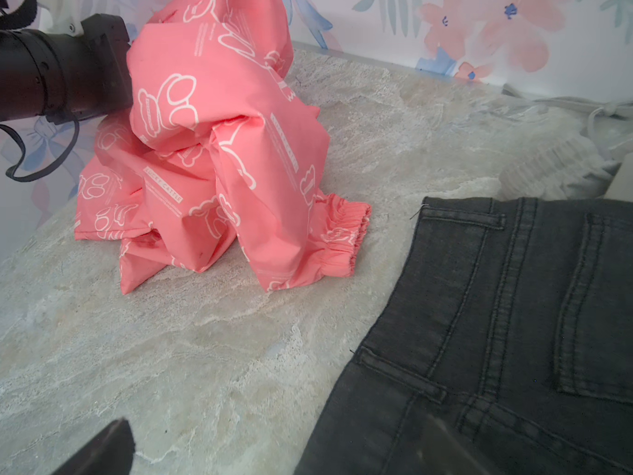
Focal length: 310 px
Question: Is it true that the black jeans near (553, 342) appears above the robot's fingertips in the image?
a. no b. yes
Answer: b

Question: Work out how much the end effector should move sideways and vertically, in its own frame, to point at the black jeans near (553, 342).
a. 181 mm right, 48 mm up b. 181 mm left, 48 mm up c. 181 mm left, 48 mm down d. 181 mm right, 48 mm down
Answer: d

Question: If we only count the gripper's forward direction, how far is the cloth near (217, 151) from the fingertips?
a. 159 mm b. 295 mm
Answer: a

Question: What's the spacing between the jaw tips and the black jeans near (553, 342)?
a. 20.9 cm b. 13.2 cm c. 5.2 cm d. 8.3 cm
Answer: a

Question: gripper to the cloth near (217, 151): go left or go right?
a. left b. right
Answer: a

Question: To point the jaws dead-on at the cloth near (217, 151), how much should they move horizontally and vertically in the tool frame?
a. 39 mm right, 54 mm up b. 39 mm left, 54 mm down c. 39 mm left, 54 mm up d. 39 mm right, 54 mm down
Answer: c

